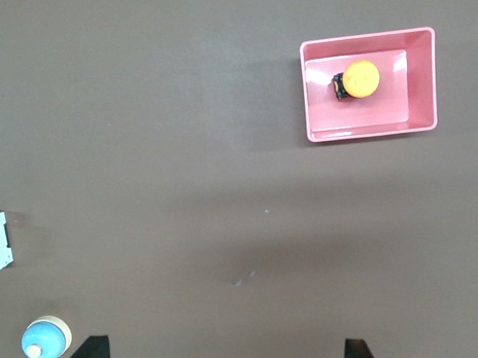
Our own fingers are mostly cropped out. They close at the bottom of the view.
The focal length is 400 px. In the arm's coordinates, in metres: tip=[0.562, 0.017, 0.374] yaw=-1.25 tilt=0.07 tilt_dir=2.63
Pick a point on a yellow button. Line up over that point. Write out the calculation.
Yellow button: pixel (361, 78)
Where the gripper would land: (261, 202)
Error right in the image ≈ 0.110 m
Error up in the image ≈ 0.147 m
Image right, in the arm's axes = (cos(yaw), sin(yaw)) = (cos(-1.25), sin(-1.25)) = (0.315, -0.949)
Image up, in the arm's axes = (-sin(yaw), cos(yaw)) = (0.949, 0.315)
Move = error right × image right + error up × image up = 0.110 × (0.315, -0.949) + 0.147 × (0.949, 0.315) = (0.174, -0.058) m
Target = tip + move = (0.562, 0.017) + (0.174, -0.058) = (0.736, -0.041) m
Distance to move = √(0.174² + (-0.058)²) = 0.183 m
Lined up already (within 0.02 m)? 0.183 ≥ 0.02, so no
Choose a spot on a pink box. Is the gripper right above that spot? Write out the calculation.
Pink box: pixel (402, 107)
Where the gripper would land: (261, 202)
Error right in the image ≈ 0.180 m
Error up in the image ≈ 0.123 m
Image right, in the arm's axes = (cos(yaw), sin(yaw)) = (cos(-1.25), sin(-1.25)) = (0.315, -0.949)
Image up, in the arm's axes = (-sin(yaw), cos(yaw)) = (0.949, 0.315)
Move = error right × image right + error up × image up = 0.180 × (0.315, -0.949) + 0.123 × (0.949, 0.315) = (0.173, -0.132) m
Target = tip + move = (0.562, 0.017) + (0.173, -0.132) = (0.735, -0.115) m
Distance to move = √(0.173² + (-0.132)²) = 0.218 m
Lined up (within 0.02 m)? 0.218 ≥ 0.02, so no
